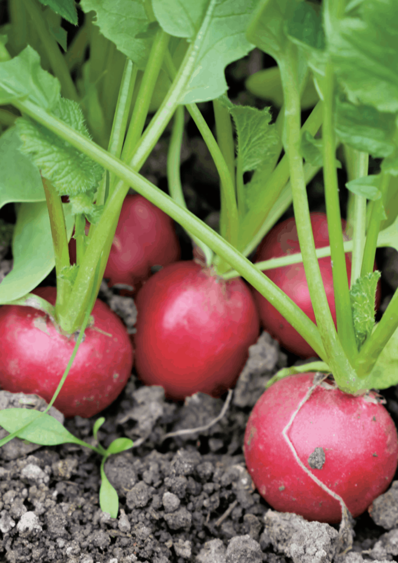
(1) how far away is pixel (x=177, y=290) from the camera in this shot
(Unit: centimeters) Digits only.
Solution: 16.7
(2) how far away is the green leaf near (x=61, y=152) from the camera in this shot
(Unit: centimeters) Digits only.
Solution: 13.1
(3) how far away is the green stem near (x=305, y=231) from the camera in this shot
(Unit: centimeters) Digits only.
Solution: 13.5
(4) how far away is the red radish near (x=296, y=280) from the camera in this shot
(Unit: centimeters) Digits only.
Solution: 17.0
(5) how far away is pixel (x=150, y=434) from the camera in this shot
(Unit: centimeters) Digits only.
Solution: 16.0
